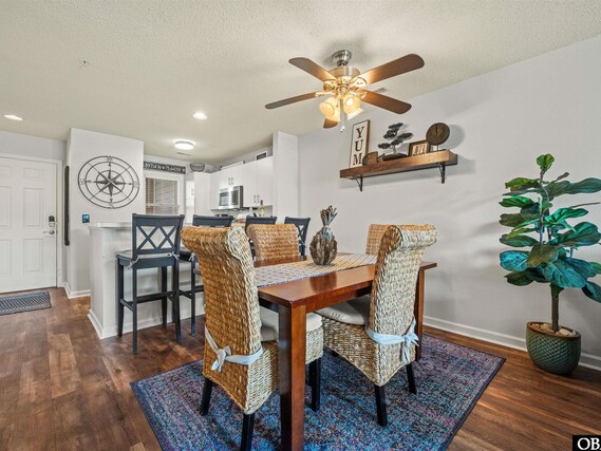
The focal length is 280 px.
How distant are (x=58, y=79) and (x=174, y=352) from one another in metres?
2.68

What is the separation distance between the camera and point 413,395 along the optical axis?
173cm

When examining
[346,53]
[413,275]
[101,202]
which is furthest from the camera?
[101,202]

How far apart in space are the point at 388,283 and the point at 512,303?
1793 mm

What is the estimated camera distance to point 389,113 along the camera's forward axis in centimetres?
327

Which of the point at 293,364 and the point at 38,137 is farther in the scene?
the point at 38,137

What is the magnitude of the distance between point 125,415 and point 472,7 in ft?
10.3

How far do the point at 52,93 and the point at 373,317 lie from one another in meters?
3.67

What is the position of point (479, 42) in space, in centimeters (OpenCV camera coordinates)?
(132, -135, 215)

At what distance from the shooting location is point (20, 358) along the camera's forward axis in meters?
2.05

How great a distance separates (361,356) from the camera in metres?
1.49

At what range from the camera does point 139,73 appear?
242cm

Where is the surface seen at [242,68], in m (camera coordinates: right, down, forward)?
(-0.50, -1.35, 2.39)

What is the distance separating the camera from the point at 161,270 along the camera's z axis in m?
2.74

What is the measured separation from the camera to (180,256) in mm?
2614

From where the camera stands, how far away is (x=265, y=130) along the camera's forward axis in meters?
4.03

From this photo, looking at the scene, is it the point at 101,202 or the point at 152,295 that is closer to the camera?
the point at 152,295

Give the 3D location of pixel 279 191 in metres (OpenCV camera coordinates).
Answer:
(-0.32, -0.50, 4.13)

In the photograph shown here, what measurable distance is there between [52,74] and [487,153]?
3.95 meters

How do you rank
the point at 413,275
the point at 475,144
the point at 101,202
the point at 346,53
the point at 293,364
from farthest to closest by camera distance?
the point at 101,202 → the point at 475,144 → the point at 346,53 → the point at 413,275 → the point at 293,364

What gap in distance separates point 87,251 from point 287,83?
373cm

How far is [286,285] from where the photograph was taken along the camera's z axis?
1329 mm

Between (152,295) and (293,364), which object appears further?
(152,295)
